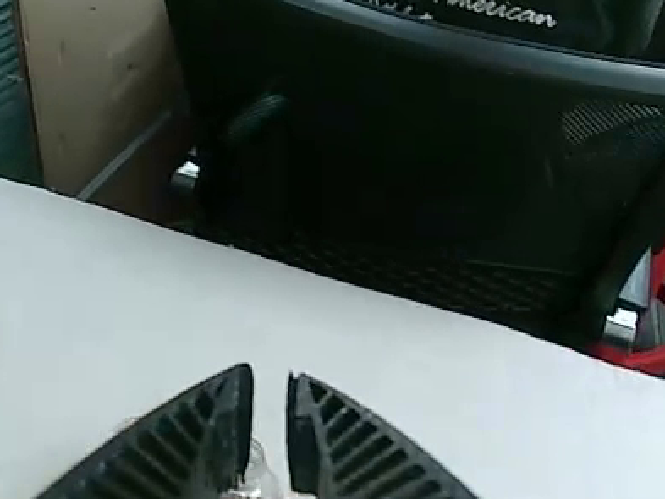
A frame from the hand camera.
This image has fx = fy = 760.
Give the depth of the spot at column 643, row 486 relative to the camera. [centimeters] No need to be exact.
47
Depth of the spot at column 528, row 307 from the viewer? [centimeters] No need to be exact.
78
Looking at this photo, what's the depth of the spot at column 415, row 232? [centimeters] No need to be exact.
74
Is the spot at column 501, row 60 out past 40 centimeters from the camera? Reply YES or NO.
YES
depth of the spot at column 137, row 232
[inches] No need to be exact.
23
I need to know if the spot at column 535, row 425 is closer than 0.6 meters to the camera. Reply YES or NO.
YES
